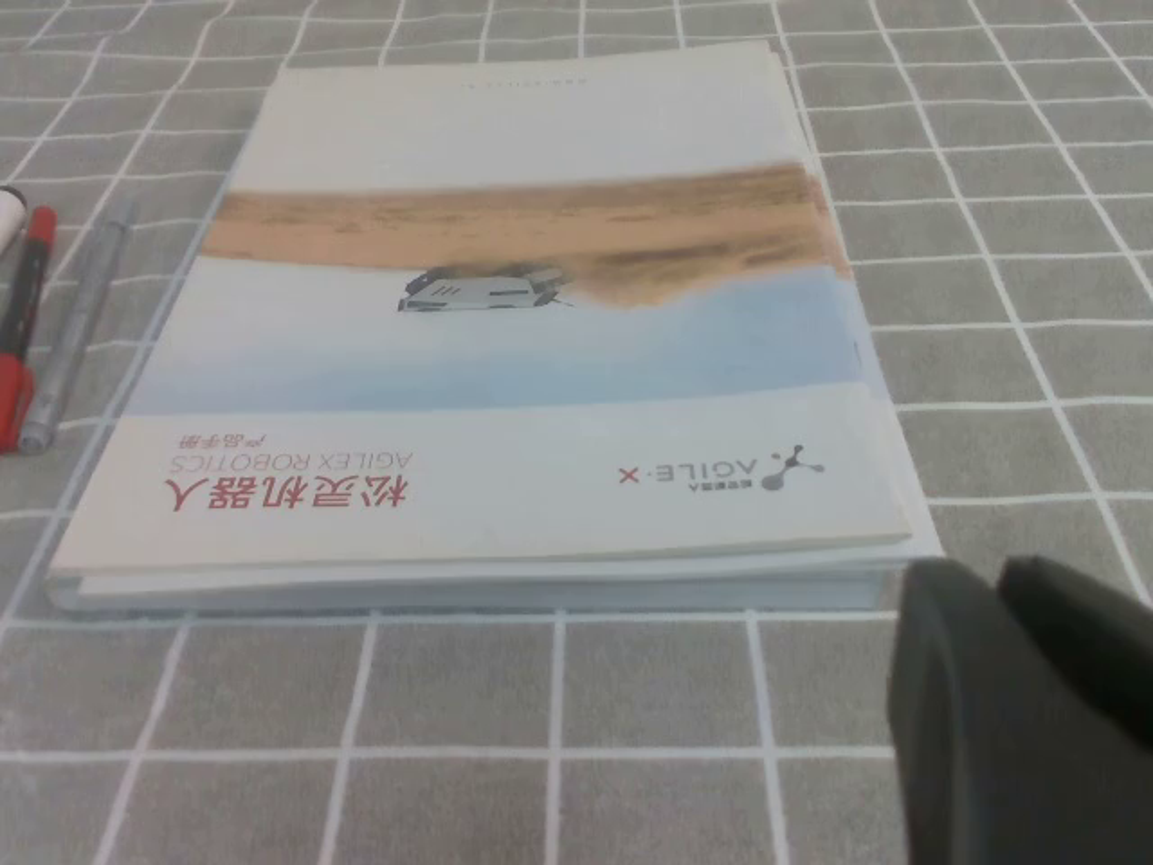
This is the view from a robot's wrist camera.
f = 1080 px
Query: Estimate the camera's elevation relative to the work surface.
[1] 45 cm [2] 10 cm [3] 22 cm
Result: 3
